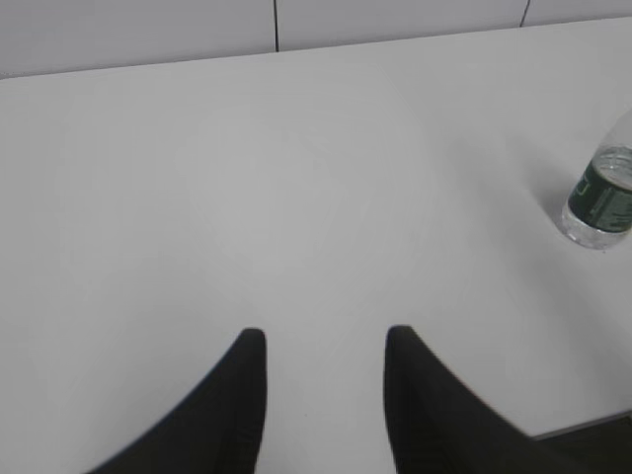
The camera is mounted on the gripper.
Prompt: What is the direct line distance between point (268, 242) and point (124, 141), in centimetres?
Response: My estimate is 22.0 centimetres.

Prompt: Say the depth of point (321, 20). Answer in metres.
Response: The camera is 0.676 metres from point (321, 20).

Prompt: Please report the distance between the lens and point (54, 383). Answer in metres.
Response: Close to 0.354 metres.

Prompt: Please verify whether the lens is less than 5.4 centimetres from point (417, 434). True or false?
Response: False

